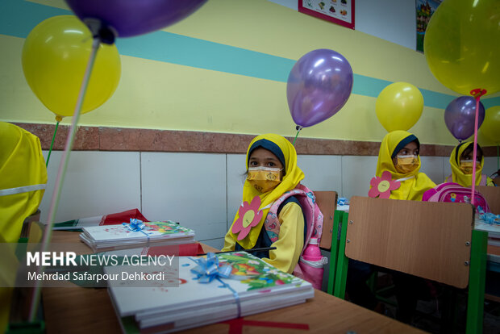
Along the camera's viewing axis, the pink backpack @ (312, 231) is 109.5 centimetres out.
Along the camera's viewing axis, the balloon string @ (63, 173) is 44.6 centimetres out.
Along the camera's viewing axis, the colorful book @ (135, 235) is 83.7 centimetres out.
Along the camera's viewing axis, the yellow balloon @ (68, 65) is 93.4 centimetres out.
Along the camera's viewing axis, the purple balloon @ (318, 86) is 135.2 centimetres out.
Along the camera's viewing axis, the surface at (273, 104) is 168.3 centimetres out.
